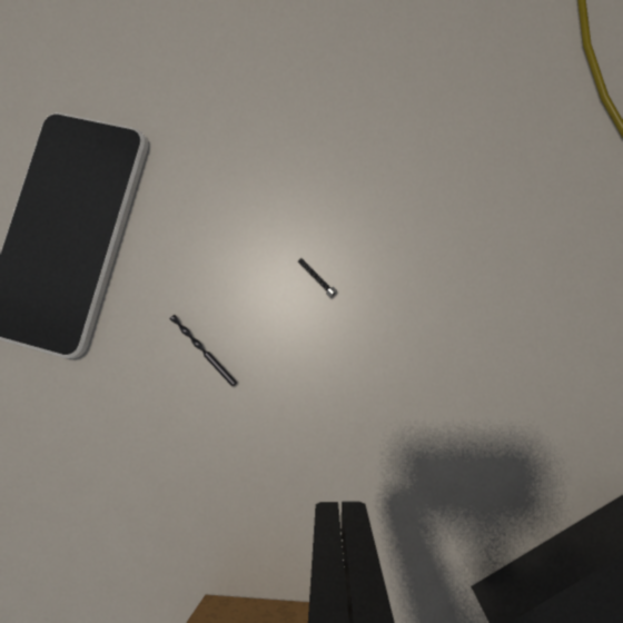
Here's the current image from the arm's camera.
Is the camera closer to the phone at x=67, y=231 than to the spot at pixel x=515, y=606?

no

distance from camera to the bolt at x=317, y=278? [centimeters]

27.5 centimeters

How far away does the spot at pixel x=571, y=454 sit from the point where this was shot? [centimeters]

25.4 centimeters

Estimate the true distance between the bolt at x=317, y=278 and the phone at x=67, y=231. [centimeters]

16.1 centimeters

